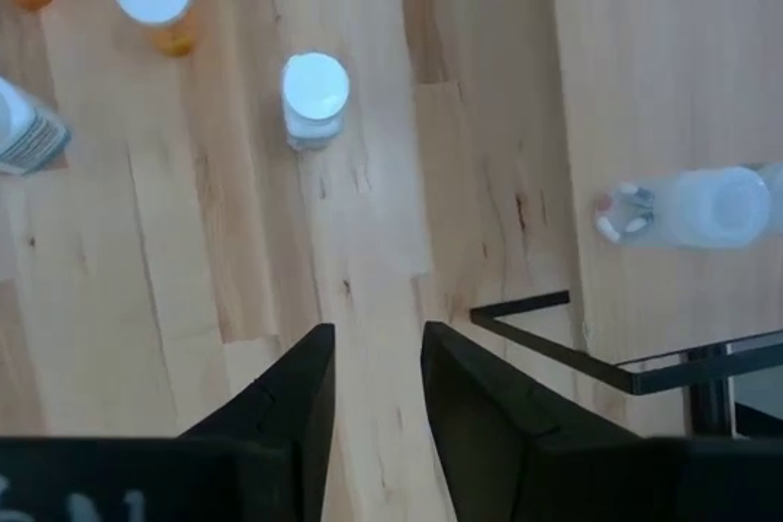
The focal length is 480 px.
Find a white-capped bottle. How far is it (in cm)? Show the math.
Location: (701, 209)
Opposite edges: (681, 173), (684, 245)
Apparent size = sqrt((684 - 681)^2 + (245 - 173)^2) = 72 px
Actual size ≈ 3.1 cm
Depth = focal length * actual size / apparent size = 480 * 3.1 / 72 = 20.7 cm
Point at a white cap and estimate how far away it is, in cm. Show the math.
Location: (315, 89)
Opposite edges: (316, 52), (316, 119)
Apparent size = 119 - 52 = 67 px
Actual size ≈ 3.8 cm
Depth = focal length * actual size / apparent size = 480 * 3.8 / 67 = 27.2 cm
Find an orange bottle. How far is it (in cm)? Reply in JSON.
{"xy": [176, 41], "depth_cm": 31.9}
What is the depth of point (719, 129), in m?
0.25
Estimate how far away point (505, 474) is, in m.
0.07
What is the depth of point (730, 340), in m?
0.26
